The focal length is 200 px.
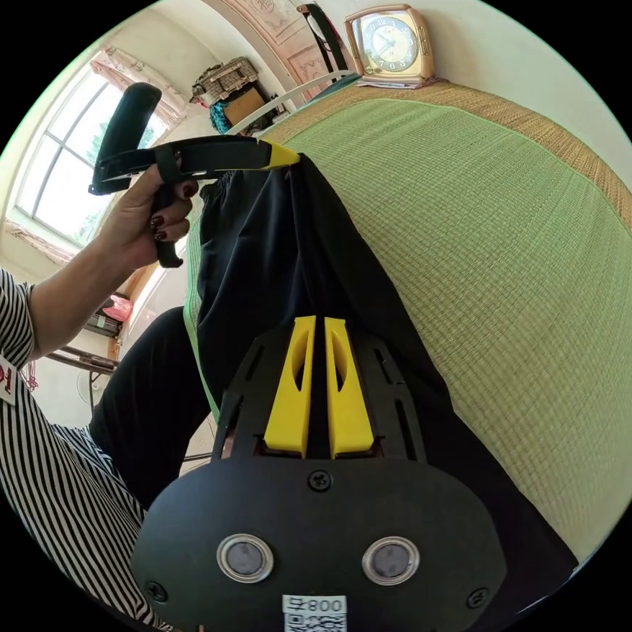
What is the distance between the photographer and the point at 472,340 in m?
0.157

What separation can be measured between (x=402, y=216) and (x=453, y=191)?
0.089 m

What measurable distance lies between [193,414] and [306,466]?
37.1cm

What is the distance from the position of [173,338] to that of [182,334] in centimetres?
1.9

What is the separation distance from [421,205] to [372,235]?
8.2cm

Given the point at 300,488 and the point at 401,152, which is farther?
the point at 401,152

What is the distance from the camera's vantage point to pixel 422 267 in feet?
0.662

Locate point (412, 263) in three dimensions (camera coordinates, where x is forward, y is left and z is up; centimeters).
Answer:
(20.9, -10.7, 6.0)

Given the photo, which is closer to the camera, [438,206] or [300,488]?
[300,488]

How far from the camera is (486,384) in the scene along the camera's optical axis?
0.138 metres

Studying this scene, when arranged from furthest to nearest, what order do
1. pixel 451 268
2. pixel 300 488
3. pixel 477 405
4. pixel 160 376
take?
1. pixel 160 376
2. pixel 451 268
3. pixel 477 405
4. pixel 300 488

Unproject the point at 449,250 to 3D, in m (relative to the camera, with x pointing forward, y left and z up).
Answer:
(0.193, -0.149, 0.076)

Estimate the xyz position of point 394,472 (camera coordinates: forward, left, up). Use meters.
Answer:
(0.044, -0.022, -0.043)

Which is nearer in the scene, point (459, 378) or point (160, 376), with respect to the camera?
point (459, 378)

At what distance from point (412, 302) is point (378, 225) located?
0.117 meters

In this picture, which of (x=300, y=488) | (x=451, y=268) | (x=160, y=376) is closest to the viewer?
(x=300, y=488)

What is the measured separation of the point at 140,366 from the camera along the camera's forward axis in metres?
0.256

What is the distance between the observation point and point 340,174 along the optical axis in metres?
0.315

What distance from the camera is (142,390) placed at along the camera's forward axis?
9.53 inches

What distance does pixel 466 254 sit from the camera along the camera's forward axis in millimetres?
182

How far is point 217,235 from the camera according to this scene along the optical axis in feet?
1.165

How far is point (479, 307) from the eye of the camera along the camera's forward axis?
16.2 centimetres

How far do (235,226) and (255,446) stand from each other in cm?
36.3
